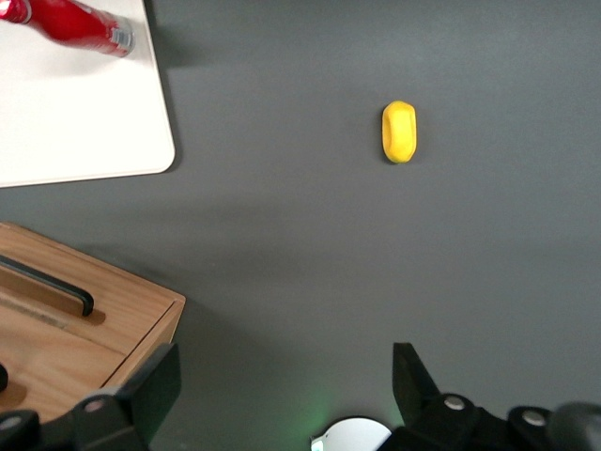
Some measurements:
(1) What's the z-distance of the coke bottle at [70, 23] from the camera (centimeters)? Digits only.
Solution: 38.7
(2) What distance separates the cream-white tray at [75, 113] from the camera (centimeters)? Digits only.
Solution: 53.5
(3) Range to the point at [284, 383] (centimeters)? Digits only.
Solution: 67.7
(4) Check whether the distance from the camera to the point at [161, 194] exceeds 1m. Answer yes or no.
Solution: no
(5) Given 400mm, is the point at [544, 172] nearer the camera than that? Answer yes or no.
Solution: no
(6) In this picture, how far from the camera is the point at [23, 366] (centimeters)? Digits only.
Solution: 40.6
